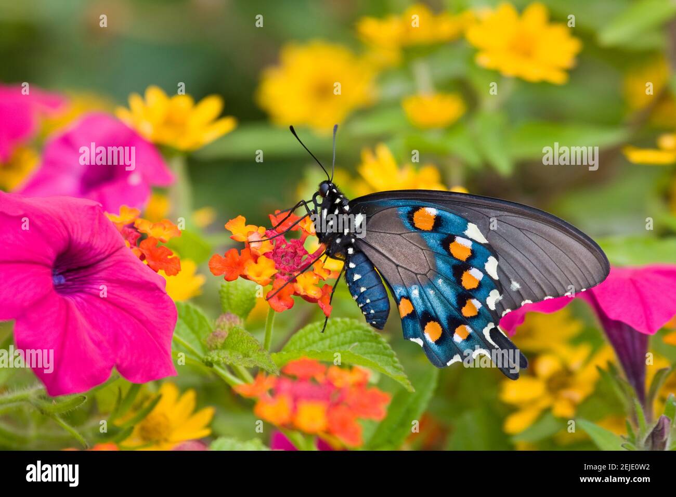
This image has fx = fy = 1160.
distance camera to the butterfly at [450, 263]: 25 centimeters
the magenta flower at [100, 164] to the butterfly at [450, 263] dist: 10 centimeters
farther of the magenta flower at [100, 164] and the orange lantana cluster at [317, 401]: The magenta flower
